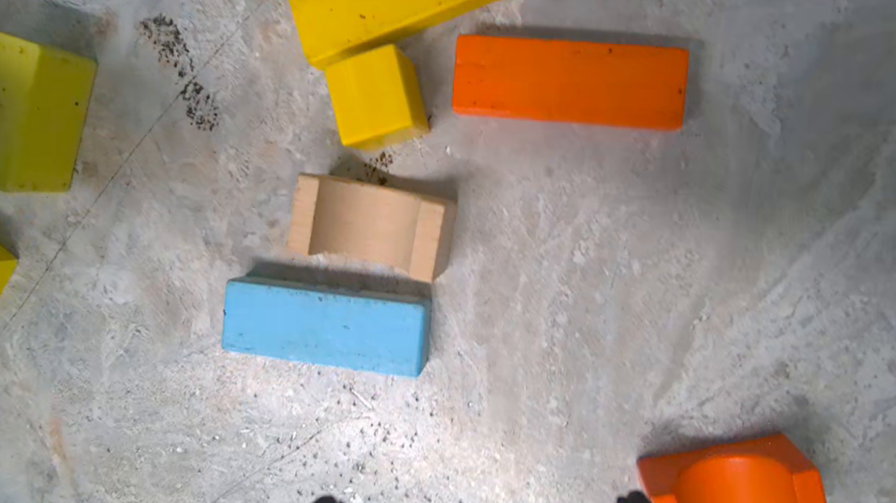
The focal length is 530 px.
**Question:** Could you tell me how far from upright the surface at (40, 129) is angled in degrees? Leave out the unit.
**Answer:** 4

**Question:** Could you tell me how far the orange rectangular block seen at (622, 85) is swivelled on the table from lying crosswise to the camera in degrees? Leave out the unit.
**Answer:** 5

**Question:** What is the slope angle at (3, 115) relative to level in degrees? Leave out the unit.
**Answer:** 3

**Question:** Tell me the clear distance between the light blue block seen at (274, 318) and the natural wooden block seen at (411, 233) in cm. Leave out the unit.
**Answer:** 1.1

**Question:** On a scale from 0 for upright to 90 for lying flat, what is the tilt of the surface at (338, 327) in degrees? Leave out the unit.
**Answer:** 88

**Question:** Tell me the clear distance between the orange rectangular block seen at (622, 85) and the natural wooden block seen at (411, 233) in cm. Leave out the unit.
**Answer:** 3.4

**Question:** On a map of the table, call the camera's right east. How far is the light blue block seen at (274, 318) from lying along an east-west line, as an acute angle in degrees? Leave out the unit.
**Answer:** 6

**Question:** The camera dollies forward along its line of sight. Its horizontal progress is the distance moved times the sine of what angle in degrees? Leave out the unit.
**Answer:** 9

